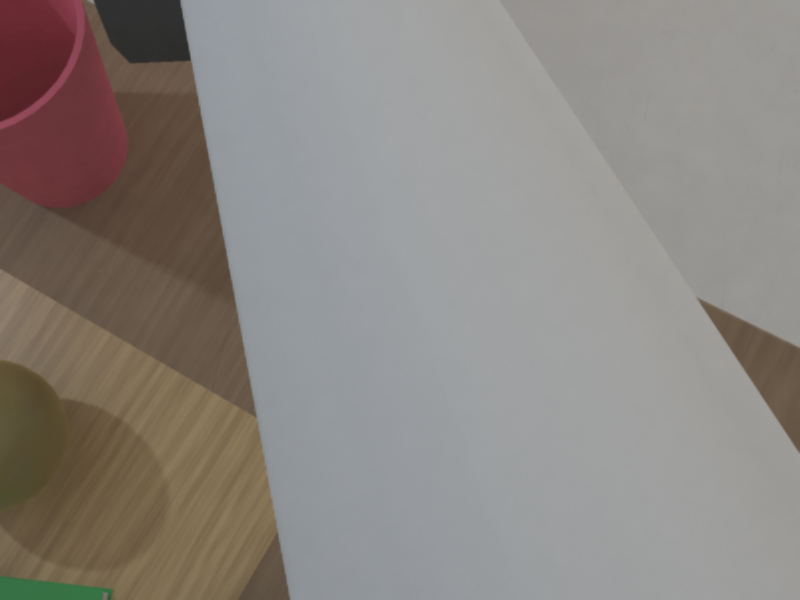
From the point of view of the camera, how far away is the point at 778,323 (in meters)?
1.32

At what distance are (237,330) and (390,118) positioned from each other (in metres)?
0.32

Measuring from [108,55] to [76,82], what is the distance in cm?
12.7

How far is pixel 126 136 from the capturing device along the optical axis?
49.7cm

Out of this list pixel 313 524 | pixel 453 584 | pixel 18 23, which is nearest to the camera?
pixel 453 584

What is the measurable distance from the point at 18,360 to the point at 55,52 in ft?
0.49

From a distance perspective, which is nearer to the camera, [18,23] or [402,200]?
[402,200]

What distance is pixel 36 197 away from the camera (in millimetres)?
472

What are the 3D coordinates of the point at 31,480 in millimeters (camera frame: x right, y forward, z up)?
(-155, 413, -76)

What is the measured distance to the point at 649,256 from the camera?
15.7 centimetres

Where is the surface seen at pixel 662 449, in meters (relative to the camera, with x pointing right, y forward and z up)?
(0.032, 0.119, -0.018)

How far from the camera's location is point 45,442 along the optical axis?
414 mm

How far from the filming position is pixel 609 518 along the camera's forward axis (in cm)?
11.1

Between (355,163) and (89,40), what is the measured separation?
0.913 ft

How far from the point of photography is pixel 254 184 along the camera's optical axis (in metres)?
0.18

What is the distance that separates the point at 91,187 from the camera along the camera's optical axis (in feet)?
1.57

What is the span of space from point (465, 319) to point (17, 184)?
0.37m

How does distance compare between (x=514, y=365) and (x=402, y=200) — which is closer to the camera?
(x=514, y=365)

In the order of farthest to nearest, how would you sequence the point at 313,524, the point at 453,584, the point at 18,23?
1. the point at 18,23
2. the point at 313,524
3. the point at 453,584

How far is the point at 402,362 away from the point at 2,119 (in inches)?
16.53

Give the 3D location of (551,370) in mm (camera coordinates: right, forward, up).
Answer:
(20, 127, -9)

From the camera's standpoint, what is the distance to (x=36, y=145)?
406 mm
